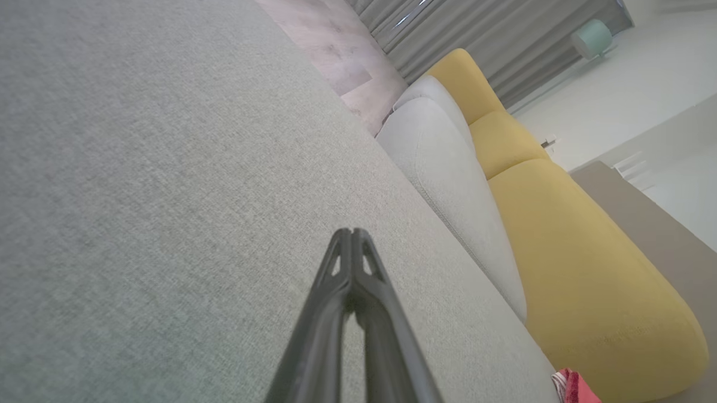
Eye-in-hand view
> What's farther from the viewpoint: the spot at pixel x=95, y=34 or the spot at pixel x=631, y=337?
Looks like the spot at pixel x=631, y=337.
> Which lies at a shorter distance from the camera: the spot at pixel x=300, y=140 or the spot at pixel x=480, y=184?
The spot at pixel x=300, y=140 is the nearer one.
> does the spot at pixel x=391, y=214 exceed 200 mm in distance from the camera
Yes
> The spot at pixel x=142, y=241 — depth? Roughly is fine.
Roughly 122 mm from the viewpoint.
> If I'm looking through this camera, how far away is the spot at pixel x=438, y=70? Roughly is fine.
2604 mm.
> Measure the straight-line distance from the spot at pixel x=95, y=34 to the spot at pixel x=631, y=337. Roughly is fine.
The distance is about 1018 mm.
